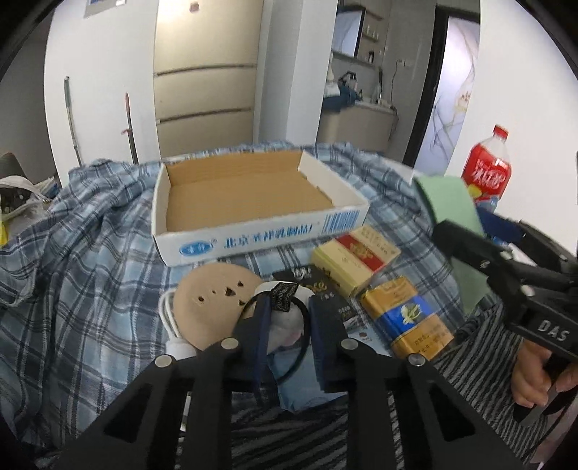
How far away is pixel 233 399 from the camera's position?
11.7cm

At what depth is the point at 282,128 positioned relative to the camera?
1310 millimetres

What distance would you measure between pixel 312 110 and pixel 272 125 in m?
0.320

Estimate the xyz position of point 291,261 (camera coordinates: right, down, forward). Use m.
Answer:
(0.002, 0.018, 0.225)

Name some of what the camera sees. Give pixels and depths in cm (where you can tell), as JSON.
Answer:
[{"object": "bow", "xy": [284, 295], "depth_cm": 11.4}, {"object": "tan perforated disc", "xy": [213, 307], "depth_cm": 14.5}, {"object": "white soft toy", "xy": [285, 318], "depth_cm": 11.1}, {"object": "white cable", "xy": [167, 318]}, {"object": "blue plaid cloth", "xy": [90, 235]}, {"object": "empty open cardboard box", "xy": [252, 201], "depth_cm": 29.7}]

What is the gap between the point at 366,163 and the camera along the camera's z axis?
1.226 feet

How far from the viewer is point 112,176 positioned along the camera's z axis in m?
0.311

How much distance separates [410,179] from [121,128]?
165.6 centimetres

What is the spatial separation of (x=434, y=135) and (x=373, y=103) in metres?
0.608

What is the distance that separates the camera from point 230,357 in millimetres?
67

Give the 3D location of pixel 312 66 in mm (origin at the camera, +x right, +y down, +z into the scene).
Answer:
(141, -1069, 1021)

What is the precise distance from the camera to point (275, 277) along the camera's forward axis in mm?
172

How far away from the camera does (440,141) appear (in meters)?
1.432

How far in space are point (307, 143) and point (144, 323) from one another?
1487 millimetres

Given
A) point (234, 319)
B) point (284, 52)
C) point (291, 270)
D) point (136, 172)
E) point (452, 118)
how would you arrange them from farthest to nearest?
1. point (452, 118)
2. point (284, 52)
3. point (136, 172)
4. point (291, 270)
5. point (234, 319)

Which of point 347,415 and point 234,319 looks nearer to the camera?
point 347,415

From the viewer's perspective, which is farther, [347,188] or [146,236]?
[347,188]

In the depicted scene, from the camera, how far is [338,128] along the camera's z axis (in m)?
1.386
